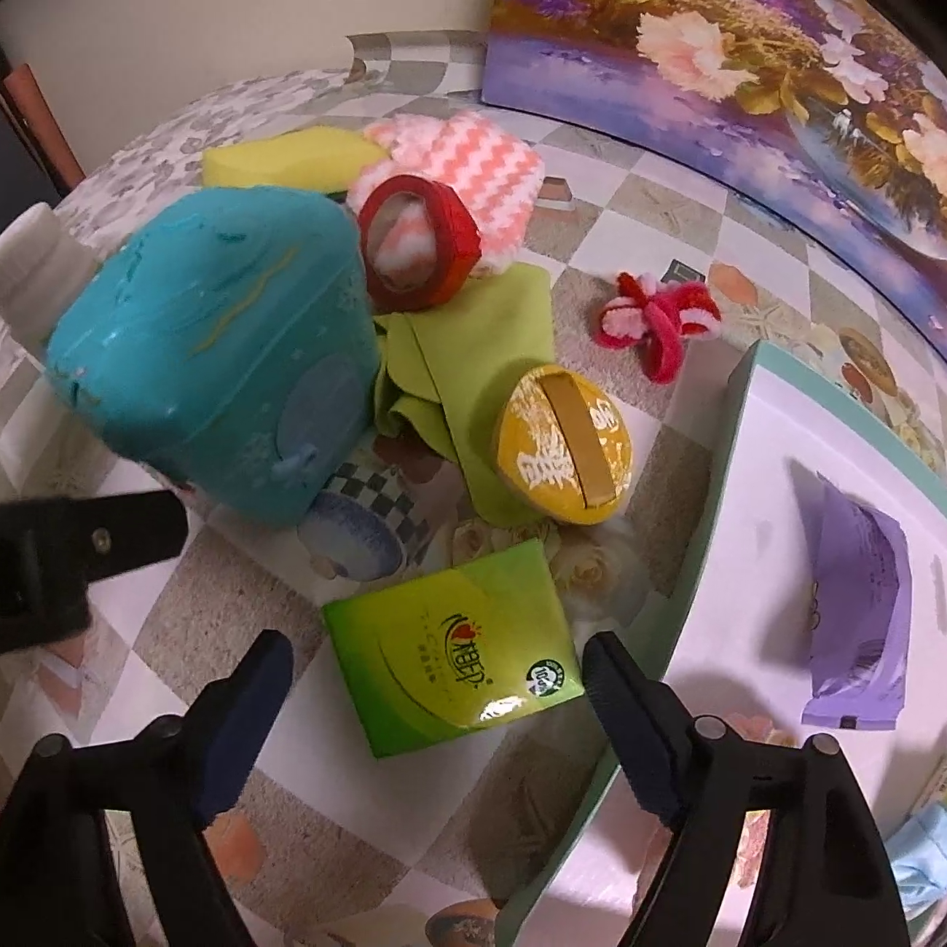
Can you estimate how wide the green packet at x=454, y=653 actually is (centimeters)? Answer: 6.1 cm.
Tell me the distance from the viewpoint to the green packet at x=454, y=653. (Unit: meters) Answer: 0.112 m.
